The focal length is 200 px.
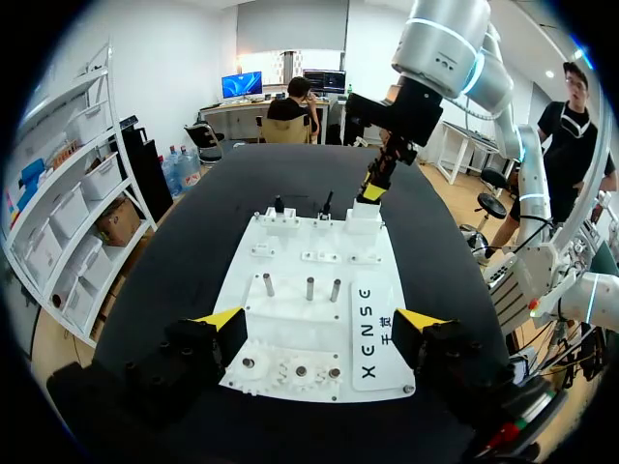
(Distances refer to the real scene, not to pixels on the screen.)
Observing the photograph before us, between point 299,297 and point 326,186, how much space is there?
31.4cm

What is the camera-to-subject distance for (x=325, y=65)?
2.378 metres

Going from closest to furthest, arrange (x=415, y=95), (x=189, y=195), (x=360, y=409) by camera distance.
(x=360, y=409), (x=415, y=95), (x=189, y=195)

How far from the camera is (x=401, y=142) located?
0.724ft

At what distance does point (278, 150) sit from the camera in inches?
27.10

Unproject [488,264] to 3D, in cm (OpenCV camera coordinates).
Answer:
(143.0, 23.5, 126.0)

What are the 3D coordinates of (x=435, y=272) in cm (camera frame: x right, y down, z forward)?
(19.7, 6.0, 30.0)

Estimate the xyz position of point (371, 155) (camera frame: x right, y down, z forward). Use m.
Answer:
(0.197, -0.302, 0.697)

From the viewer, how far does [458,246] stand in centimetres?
35.3

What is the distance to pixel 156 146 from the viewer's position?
1471 mm

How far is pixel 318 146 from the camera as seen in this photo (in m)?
0.737

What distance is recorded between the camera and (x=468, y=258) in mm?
327

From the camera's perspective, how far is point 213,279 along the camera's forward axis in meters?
0.272

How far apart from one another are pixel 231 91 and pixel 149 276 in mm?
3253

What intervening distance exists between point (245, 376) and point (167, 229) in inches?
13.63

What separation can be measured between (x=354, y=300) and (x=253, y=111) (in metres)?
3.183

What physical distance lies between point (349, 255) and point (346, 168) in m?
0.351

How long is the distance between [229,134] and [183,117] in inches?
42.53

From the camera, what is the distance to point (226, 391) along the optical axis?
0.159m

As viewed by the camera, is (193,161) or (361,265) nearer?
(361,265)

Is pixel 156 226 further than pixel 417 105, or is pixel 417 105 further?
pixel 156 226

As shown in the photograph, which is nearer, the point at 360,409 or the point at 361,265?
the point at 360,409

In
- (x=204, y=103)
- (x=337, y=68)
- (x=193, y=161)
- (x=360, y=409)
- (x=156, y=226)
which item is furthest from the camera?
(x=337, y=68)
